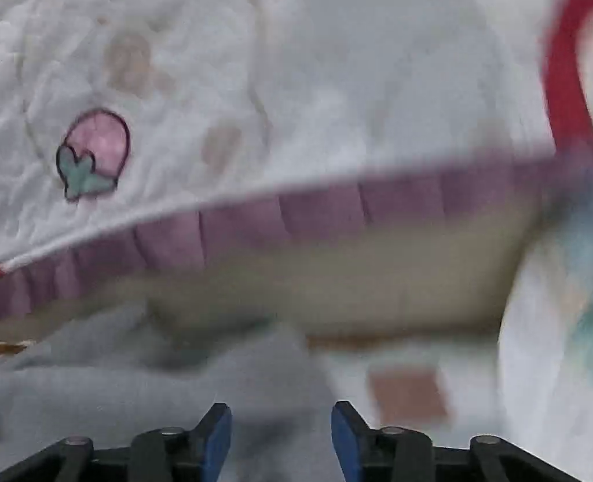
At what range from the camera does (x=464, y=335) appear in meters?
0.422

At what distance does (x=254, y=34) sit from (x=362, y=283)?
0.234 meters

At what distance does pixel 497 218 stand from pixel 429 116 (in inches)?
5.14

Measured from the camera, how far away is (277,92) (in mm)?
292

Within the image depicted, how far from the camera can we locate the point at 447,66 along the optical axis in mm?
277

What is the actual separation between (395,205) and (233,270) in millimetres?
147

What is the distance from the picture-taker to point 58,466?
69mm

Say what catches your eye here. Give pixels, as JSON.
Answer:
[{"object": "sweater", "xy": [144, 401]}]

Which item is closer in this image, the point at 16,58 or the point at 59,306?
the point at 16,58

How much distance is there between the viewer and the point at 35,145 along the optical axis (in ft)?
0.959

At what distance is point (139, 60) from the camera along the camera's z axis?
0.275m

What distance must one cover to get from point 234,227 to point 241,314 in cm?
10.4

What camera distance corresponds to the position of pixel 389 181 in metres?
0.311

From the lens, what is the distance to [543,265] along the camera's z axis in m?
0.366

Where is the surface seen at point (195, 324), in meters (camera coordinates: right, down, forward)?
(-0.097, 0.079, 0.398)

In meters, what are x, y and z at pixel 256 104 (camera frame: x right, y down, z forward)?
(-0.027, -0.098, 0.295)

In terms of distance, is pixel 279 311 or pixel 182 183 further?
pixel 279 311

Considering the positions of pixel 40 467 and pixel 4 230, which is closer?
pixel 40 467
